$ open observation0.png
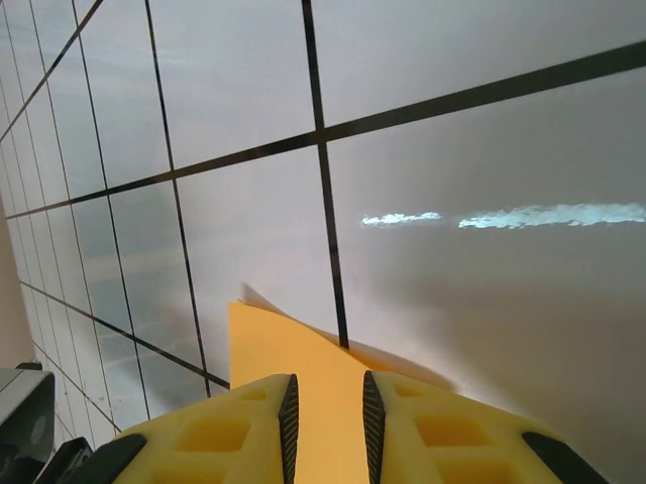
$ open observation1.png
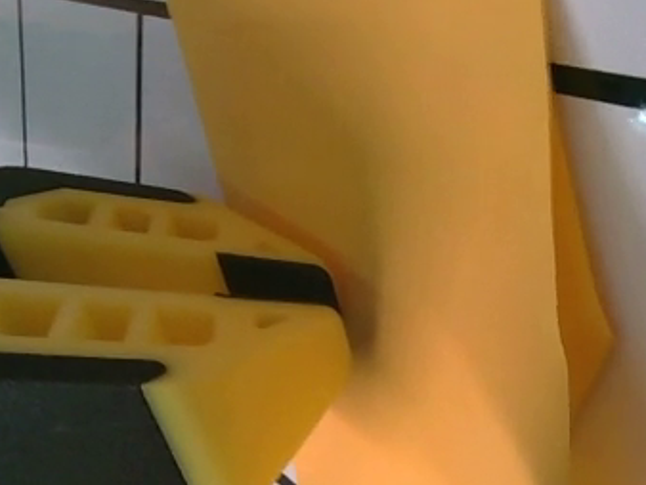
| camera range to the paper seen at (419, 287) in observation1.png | 131mm. |
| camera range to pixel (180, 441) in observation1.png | 112mm. |
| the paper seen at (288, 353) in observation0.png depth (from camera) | 145mm. |
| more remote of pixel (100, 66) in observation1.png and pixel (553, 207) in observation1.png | Pixel (100, 66) in observation1.png. |
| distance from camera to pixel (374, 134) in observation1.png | 138mm. |
